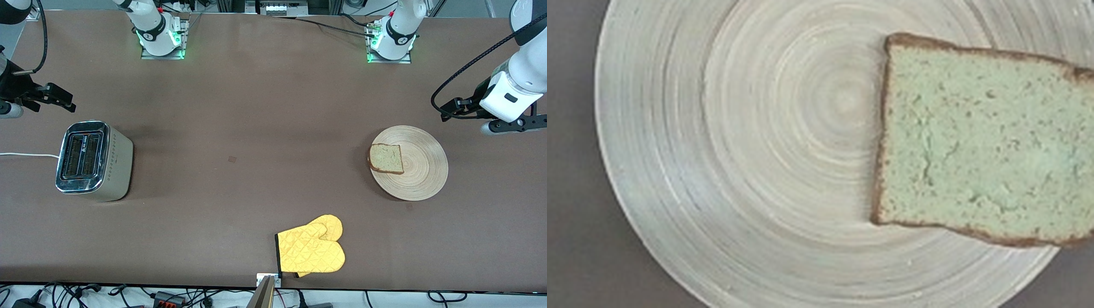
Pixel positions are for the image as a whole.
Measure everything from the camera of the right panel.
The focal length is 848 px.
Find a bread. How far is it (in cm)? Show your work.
Pixel: (998, 143)
Opposite edges: (984, 240), (1013, 52)
Size in the image = sqrt((1013 - 984)^2 + (240 - 52)^2) = 190 px
Actual size: about 11.0 cm
Depth = focal length * actual size / size in the image = 848 * 11.0 / 190 = 49.1 cm
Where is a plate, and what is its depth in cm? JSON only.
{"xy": [742, 114], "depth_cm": 52.7}
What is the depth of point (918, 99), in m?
0.497
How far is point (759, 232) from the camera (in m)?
0.533
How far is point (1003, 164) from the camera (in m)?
0.485
